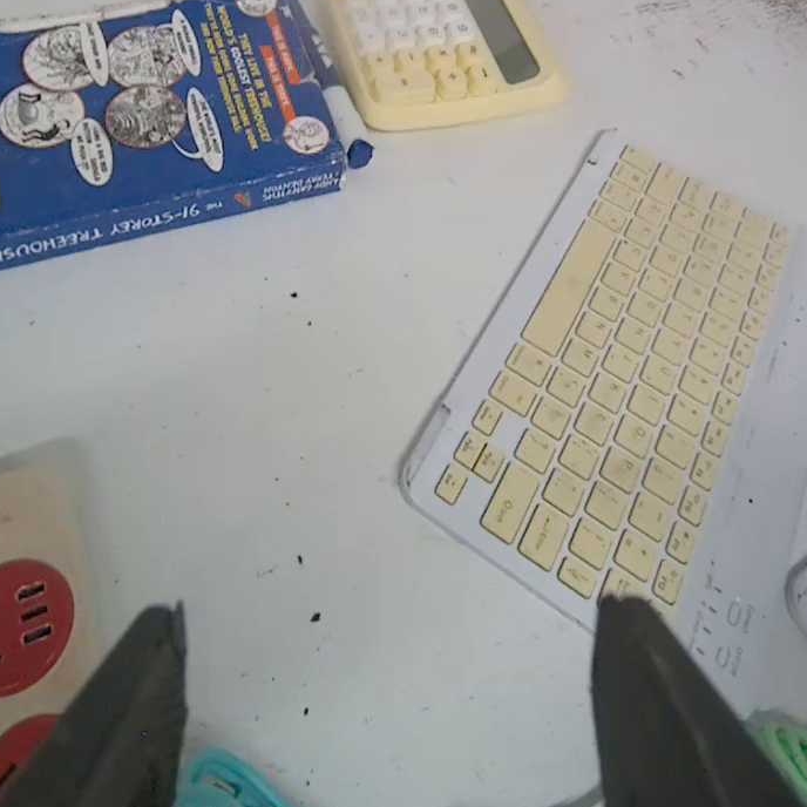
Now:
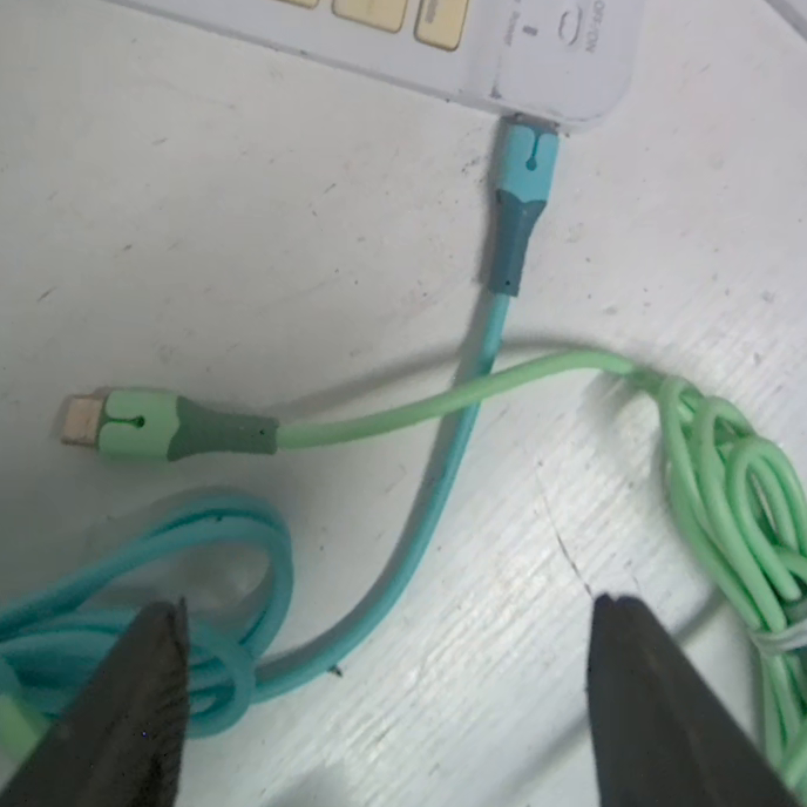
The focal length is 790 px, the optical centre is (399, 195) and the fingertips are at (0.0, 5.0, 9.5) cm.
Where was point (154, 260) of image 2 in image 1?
[483, 710]
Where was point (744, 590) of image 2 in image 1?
out of view
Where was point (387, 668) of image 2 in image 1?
out of view
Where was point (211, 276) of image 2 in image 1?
[511, 731]
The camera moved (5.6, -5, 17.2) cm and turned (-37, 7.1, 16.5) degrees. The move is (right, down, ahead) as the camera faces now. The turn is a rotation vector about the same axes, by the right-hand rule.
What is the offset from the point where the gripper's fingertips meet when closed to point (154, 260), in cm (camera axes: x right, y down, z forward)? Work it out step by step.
Same point in image 1: (483, 710)
Lens distortion: small
Without the rotation = (483, 710) rotated by (37, -7.1, -16.5) degrees = (429, 121)
Disparity in x = 429 - 154 = 275 px
Pixels from centre = 429 - 399 = 30 px
Depth = (focal length * move right - pixels from centre * move ahead) / disparity = (790 * 5.6 - 30 * 17.2) / 275 = (4424 - 516) / 275 = 3908 / 275 = 14.2 cm
Right of the camera = (x - centre x) * depth / focal length = (154 - 399) * 14.2 / 790 = -4.4 cm
Down from the camera = (y - centre y) * depth / focal length = (260 - 195) * 14.2 / 790 = 1.2 cm
Offset = (right, down, depth) - fingertips = (-4.4, 1.2, 14.2) - (0.0, 5.0, 9.5) = (-4.4, -3.8, 4.7) cm
If I closed now, would that point be between the fingertips? no
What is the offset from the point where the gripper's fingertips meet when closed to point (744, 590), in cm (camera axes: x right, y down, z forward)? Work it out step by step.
Same point in image 1: out of view, so can't triangulate
Depth ~ 15.0 cm
Right of the camera ~ 6.6 cm
Down from the camera ~ 7.0 cm
Offset = (right, down, depth) - fingertips = (6.6, 7.0, 15.0) - (0.0, 5.0, 9.5) = (6.6, 2.0, 5.5) cm
If I closed now, would that point be between the fingertips? no
